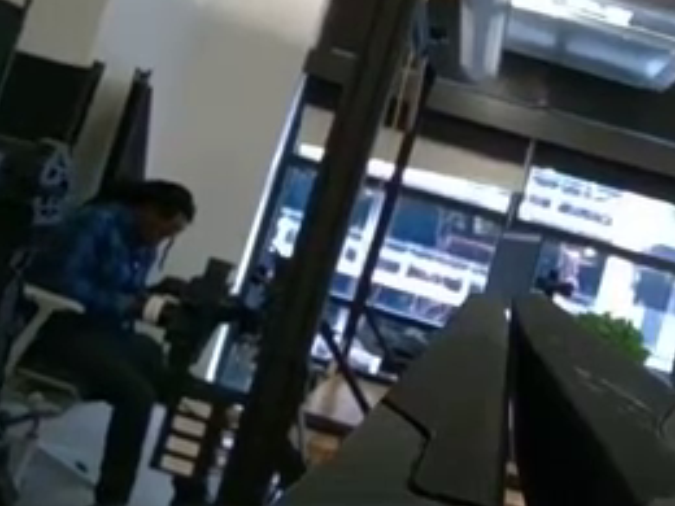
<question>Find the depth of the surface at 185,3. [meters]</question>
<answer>Depth: 4.673 m.</answer>
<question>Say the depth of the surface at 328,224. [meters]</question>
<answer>Roughly 0.727 m.</answer>
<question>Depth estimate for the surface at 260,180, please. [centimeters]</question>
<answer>I'd estimate 464.0 cm.</answer>
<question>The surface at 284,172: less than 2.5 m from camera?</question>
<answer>no</answer>
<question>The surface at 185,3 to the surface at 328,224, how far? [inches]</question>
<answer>Roughly 167.1 in.</answer>
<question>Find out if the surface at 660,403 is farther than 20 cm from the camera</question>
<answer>no</answer>
